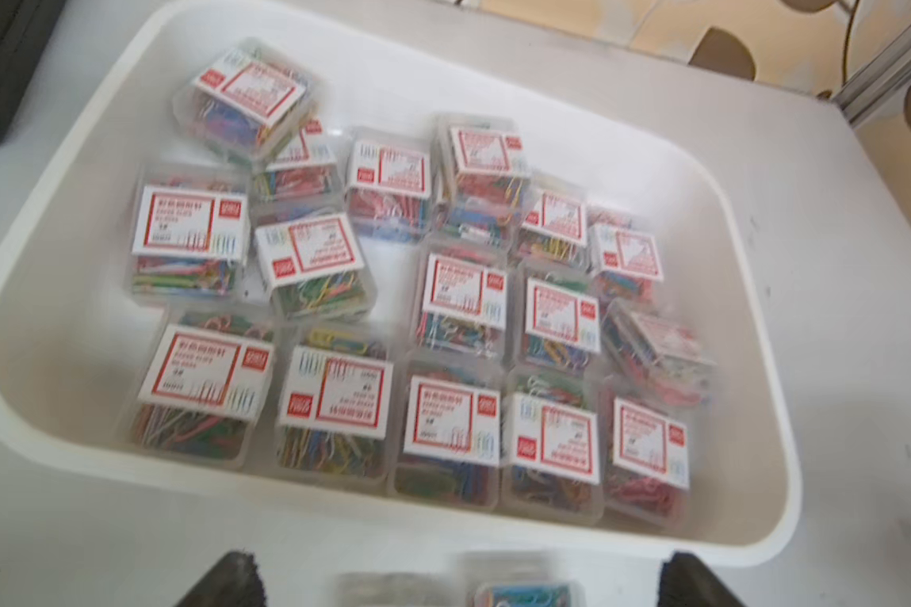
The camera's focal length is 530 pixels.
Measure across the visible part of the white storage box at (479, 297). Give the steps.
Actual span: about 35.3 cm
Edge pixels: (23, 206), (770, 356)
Span in pixels = sqrt((770 - 23)^2 + (356 - 206)^2) = 762 px
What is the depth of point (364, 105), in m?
0.34
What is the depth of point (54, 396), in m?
0.22
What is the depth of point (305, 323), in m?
0.26
